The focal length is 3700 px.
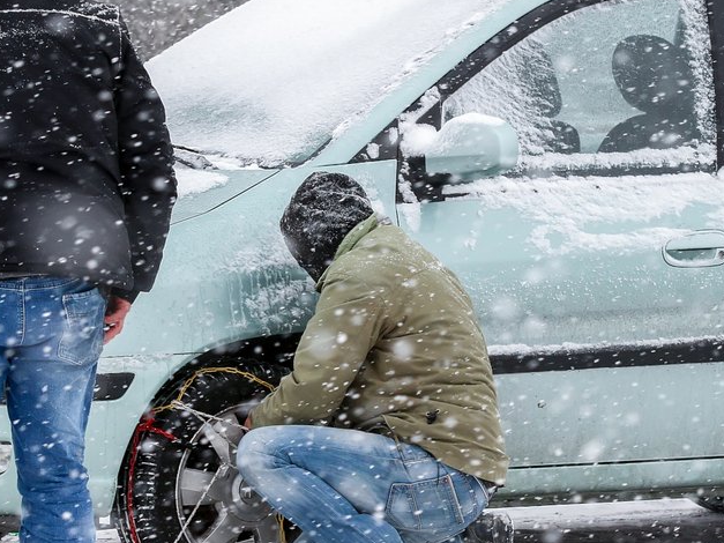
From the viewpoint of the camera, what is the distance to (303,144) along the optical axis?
967 cm

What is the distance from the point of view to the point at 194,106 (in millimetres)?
10751

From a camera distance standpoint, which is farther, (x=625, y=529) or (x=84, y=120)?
(x=625, y=529)

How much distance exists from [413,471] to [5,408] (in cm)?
102

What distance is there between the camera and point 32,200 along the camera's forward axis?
749 cm

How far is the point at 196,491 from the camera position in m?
9.40

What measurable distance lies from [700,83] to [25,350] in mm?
3385

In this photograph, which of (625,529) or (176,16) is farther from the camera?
(176,16)

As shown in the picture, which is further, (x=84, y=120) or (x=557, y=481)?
(x=557, y=481)

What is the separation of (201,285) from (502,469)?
2.88ft

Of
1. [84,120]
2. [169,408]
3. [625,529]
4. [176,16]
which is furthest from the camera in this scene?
[176,16]

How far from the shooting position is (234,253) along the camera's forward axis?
9267mm

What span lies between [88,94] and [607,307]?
8.28 feet

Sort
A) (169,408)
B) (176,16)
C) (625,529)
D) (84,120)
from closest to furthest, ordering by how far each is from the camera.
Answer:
(84,120) → (169,408) → (625,529) → (176,16)

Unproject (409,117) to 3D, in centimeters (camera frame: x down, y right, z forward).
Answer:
(-41, 12, 972)

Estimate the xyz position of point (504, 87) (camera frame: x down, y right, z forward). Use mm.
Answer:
(-498, 384, 10004)

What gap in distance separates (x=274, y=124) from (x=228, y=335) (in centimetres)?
90

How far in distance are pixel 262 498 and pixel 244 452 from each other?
0.28m

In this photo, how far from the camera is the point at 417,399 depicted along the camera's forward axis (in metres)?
9.05

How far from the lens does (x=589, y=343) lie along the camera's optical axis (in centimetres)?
978

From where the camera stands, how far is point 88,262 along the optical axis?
7546mm

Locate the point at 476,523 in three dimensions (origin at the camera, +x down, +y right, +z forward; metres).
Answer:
(0.64, 0.29, 9.42)

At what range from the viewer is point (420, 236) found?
9.58 metres
